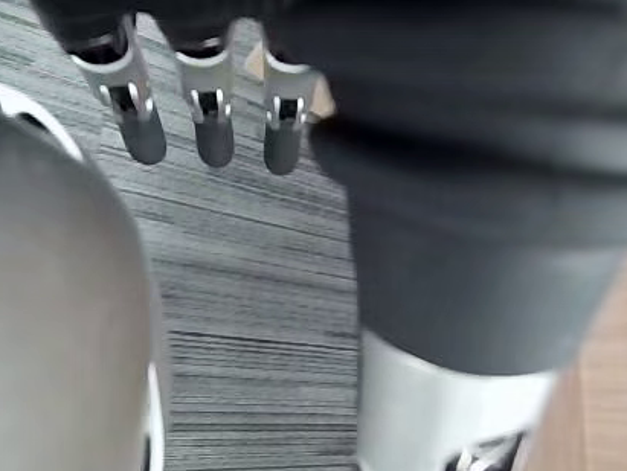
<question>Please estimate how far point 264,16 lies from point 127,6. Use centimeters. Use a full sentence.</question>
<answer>As the crow flies, point 264,16 to point 127,6 is 2.5 centimeters.</answer>
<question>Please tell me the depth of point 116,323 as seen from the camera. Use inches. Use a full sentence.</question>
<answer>From where the picture was taken, point 116,323 is about 3.5 inches away.</answer>
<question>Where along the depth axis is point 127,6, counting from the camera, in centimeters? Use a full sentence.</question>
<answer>The camera sees point 127,6 at a depth of 7.2 centimeters.</answer>
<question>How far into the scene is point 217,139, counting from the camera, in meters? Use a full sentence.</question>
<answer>Point 217,139 appears at a camera distance of 0.188 meters.</answer>
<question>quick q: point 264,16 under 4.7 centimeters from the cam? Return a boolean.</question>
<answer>false</answer>
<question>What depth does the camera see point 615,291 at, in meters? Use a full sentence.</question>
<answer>The camera sees point 615,291 at a depth of 0.880 meters.</answer>
